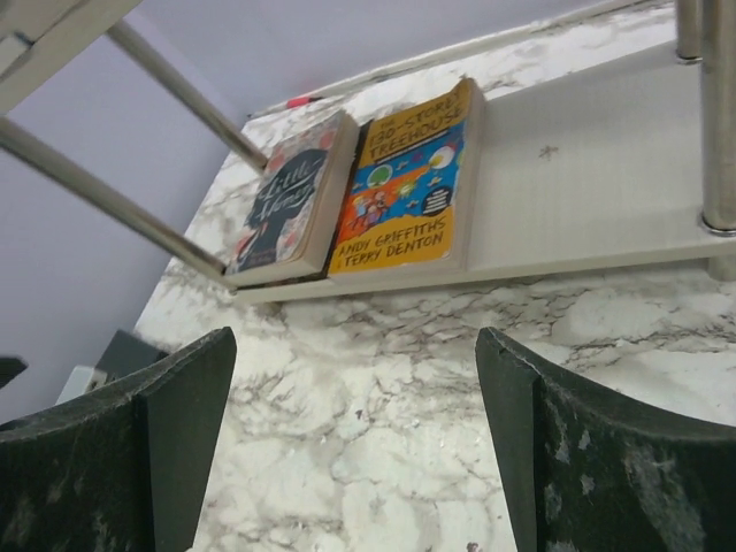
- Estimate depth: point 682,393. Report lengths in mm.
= 300
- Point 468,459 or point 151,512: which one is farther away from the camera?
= point 468,459
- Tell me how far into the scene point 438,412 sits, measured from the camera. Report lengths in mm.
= 389
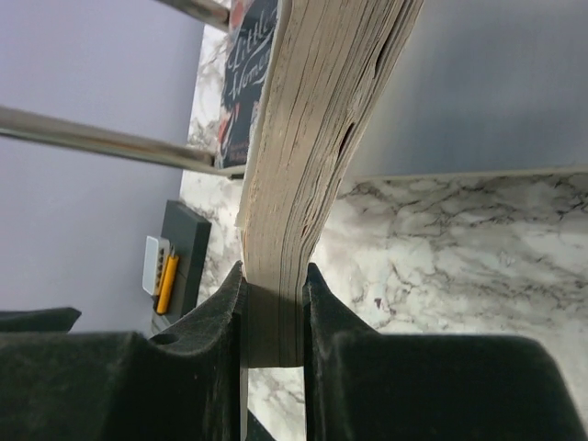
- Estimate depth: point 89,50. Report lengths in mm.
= 614
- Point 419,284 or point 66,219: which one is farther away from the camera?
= point 66,219
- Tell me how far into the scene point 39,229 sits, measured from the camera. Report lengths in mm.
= 618
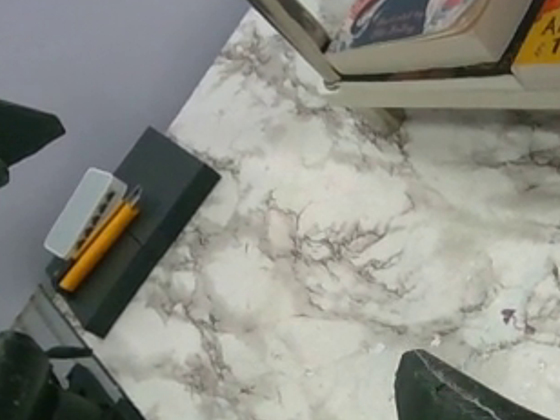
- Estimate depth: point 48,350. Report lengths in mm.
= 741
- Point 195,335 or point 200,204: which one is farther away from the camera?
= point 200,204
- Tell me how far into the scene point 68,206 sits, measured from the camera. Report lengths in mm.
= 785
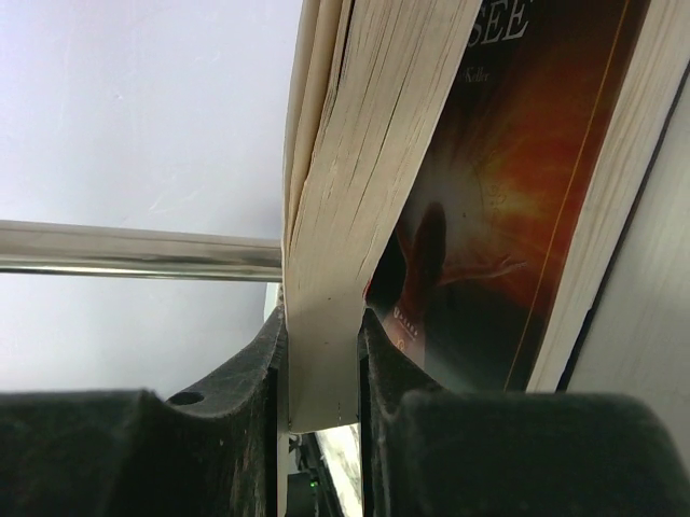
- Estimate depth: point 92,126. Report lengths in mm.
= 503
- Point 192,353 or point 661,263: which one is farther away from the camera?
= point 192,353
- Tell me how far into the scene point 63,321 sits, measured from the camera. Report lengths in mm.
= 602
